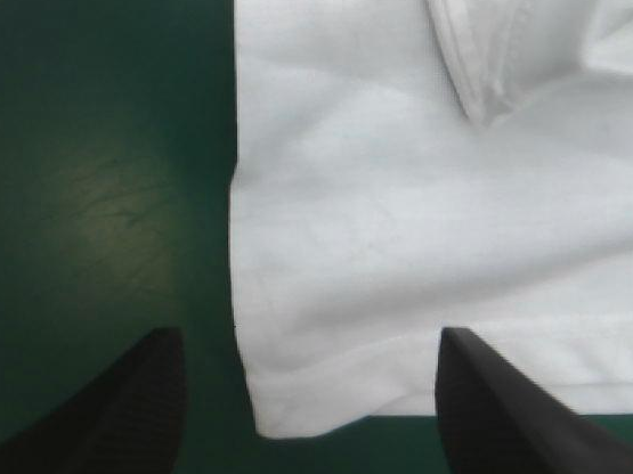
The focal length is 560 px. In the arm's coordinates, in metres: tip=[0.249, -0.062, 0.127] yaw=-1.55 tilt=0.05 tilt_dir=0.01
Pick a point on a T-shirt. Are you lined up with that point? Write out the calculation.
T-shirt: pixel (406, 259)
Going straight down, the gripper lands at: (314, 280)
Error right in the image: about 0.026 m
Error up in the image: about 0.006 m
Image right, in the arm's axes = (cos(yaw), sin(yaw)) = (cos(-1.55), sin(-1.55)) = (0.021, -1.000)
Image up, in the arm's axes = (-sin(yaw), cos(yaw)) = (1.000, 0.021)
Move = error right * image right + error up * image up = 0.026 * (0.021, -1.000) + 0.006 * (1.000, 0.021) = (0.007, -0.026) m
Goal = tip + move = (0.249, -0.062) + (0.007, -0.026) = (0.256, -0.088) m
Distance to move = sqrt(0.007^2 + (-0.026)^2) = 0.027 m
Lined up (within 0.02 m)? 0.027 >= 0.02, so no
